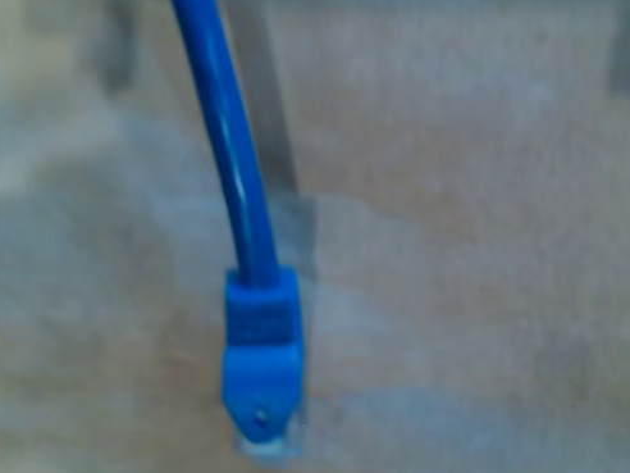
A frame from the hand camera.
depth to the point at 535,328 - 0.150 meters
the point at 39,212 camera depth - 0.152 meters
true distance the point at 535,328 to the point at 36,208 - 0.099 meters
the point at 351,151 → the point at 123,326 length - 0.058 meters
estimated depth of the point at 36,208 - 0.152 meters
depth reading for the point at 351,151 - 0.141 meters
